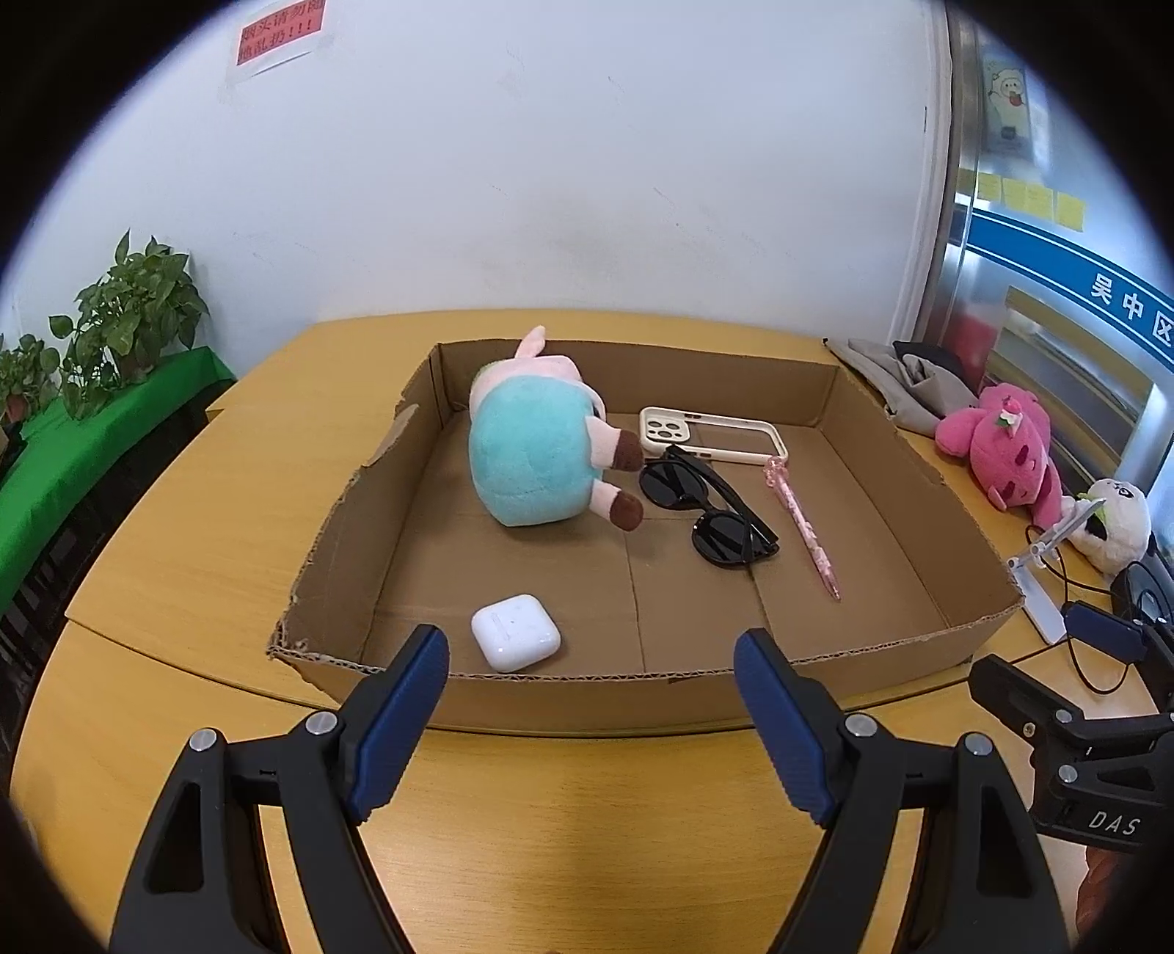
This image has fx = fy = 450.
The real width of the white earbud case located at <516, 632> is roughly 42 mm.
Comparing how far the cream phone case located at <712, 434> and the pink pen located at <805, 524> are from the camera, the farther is the cream phone case.
